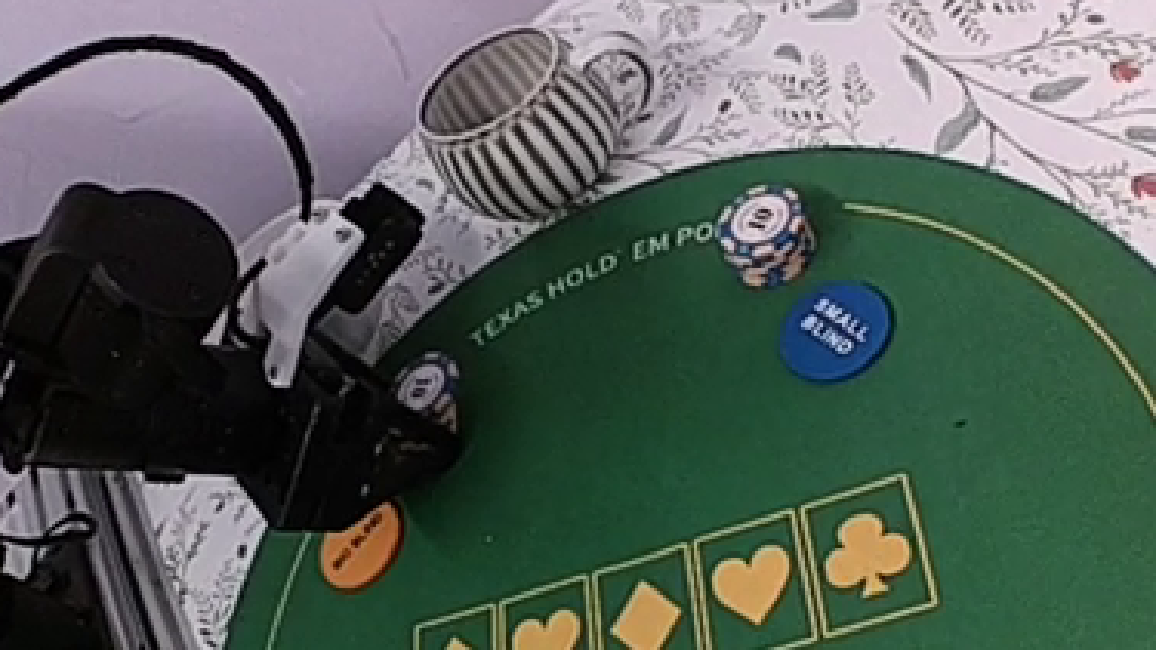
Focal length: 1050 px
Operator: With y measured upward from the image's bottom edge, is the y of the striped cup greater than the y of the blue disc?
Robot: Yes
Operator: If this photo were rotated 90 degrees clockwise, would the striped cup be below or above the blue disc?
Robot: Above
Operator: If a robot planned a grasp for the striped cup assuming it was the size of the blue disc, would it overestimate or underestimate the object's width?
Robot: Underestimate
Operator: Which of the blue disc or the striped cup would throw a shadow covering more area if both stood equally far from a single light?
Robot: The striped cup
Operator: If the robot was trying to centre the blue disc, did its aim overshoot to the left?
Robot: Yes
